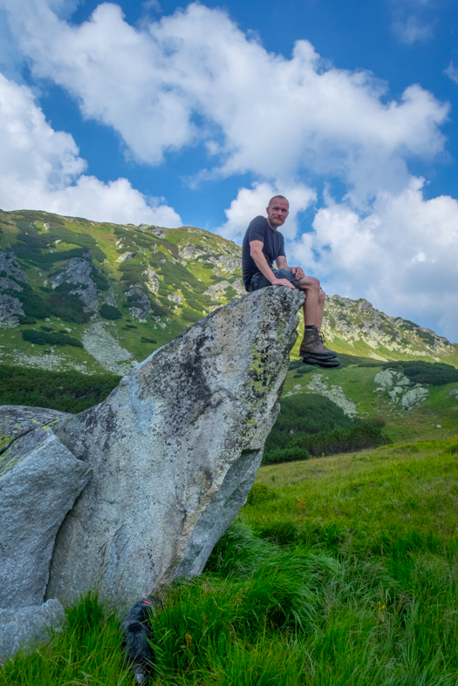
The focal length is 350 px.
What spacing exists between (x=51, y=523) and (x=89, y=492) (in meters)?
0.55

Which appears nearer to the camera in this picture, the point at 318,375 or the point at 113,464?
the point at 113,464

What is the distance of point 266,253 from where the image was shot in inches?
253

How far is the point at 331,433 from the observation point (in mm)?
31406

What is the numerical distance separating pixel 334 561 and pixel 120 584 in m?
2.76

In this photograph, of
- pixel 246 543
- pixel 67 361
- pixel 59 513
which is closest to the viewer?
pixel 59 513

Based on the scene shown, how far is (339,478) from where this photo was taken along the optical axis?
1242 cm

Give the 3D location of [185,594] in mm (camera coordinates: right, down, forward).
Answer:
(-450, 2600, 3650)

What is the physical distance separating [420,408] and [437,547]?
53.5 m

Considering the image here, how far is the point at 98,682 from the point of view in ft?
8.43

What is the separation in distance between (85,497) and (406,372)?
71859mm

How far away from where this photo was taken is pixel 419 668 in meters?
2.73

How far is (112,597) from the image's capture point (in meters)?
4.18

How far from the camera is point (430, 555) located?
4.57m

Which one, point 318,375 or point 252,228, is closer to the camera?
point 252,228

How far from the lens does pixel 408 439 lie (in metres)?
34.2

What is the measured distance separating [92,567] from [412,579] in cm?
379

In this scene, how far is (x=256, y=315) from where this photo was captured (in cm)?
484

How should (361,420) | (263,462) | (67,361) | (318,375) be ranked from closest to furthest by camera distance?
1. (263,462)
2. (361,420)
3. (67,361)
4. (318,375)

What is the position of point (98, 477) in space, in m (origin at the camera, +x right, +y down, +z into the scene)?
(-1.76, 1.81, 4.77)

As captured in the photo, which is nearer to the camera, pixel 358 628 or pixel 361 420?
pixel 358 628

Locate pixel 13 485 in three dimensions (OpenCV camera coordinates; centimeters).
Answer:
(-251, 166, 412)

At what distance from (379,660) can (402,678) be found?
0.64 ft
